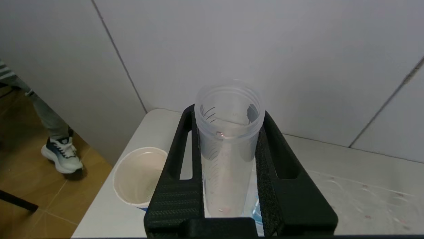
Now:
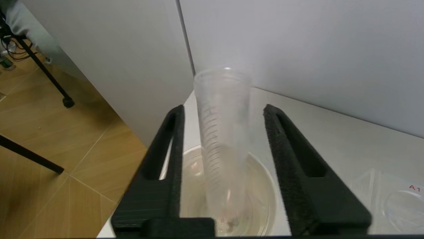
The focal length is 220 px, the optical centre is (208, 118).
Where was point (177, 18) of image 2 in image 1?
[125, 74]
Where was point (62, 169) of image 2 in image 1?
[36, 206]
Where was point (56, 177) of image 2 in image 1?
[31, 215]
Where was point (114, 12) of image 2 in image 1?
[81, 70]
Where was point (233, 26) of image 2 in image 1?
[159, 77]
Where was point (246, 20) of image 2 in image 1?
[165, 74]
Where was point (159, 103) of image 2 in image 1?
[123, 131]
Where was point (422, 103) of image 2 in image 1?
[268, 112]
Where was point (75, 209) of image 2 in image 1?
out of view
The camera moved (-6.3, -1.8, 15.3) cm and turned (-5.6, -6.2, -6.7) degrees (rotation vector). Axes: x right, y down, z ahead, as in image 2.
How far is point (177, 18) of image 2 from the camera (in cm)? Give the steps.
Match in image 1: (125, 74)
Lens distortion: small
With the camera's turn undone = (125, 74) rotated by (5.6, 6.2, 6.7) degrees = (156, 45)
Parallax in y = 45 - 18 = 27 px
Pixels from centre = 45 - 118 = -73 px
Depth = (focal length * move down - pixels from centre * move ahead) / parallax = (220 * (-1.8) - (-73) * 15.3) / 27 = (-396 - (-1116.9)) / 27 = 720.9 / 27 = 26.7 cm
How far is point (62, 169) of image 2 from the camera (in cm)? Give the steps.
Match in image 1: (36, 206)
Lens distortion: small
With the camera's turn undone = (36, 206) rotated by (5.6, 6.2, 6.7) degrees = (69, 160)
Parallax in y = 160 - 169 = -9 px, too small to triangulate
Depth ~ 110.5 cm
